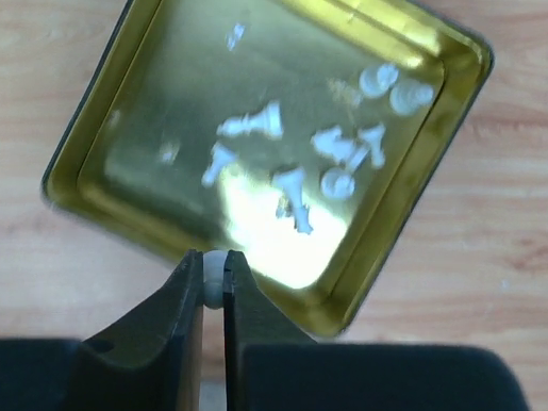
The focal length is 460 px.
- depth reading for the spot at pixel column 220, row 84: 0.27 metres
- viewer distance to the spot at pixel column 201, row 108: 0.27 metres
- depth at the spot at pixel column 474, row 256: 0.29 metres
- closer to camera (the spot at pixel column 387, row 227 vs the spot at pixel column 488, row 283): The spot at pixel column 387, row 227
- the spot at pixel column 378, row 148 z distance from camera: 0.27 metres
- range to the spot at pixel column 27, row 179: 0.26 metres
